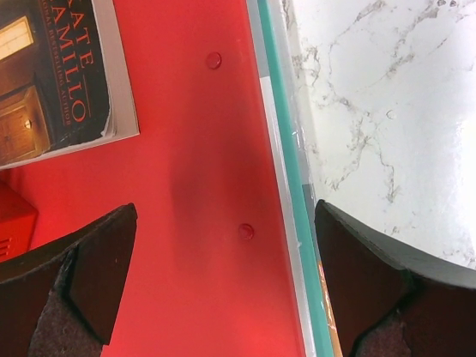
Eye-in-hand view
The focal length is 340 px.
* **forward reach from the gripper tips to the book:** 0.10 meters
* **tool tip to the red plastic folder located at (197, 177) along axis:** 0.03 meters
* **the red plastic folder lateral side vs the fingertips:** Left
